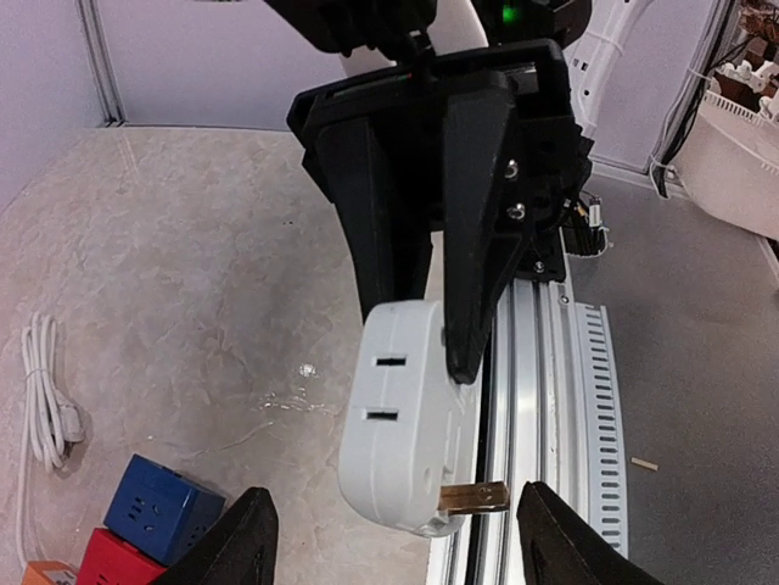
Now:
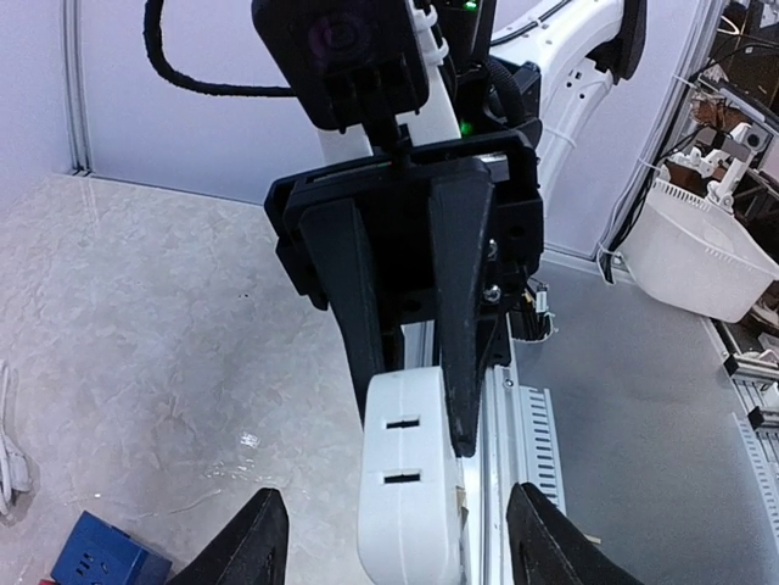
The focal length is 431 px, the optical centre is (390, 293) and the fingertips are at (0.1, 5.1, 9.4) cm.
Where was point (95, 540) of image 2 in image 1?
[146, 483]
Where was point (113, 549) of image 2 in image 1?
[165, 490]
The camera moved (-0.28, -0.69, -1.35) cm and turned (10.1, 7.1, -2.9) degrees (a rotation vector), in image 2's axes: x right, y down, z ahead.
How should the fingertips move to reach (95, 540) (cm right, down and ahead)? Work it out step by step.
Same point in image 1: (146, 483)
Lens distortion: too large to triangulate
Estimated depth ≈ 20.3 cm
Right of the camera ≈ -19.4 cm
Down from the camera ≈ 16.2 cm
From the fingertips = (right, down, depth) - fingertips = (-19.4, 16.2, 20.3) - (0.1, 5.1, 9.4) = (-19.5, 11.1, 10.9) cm
Between the fingers? no
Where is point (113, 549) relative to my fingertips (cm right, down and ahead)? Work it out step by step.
Same point in image 1: (165, 490)
Lens distortion: too large to triangulate
Estimated depth ≈ 20.3 cm
Right of the camera ≈ -17.9 cm
Down from the camera ≈ 16.5 cm
From the fingertips = (right, down, depth) - fingertips = (-17.9, 16.5, 20.3) - (0.1, 5.1, 9.4) = (-18.0, 11.4, 10.9) cm
Between the fingers? no
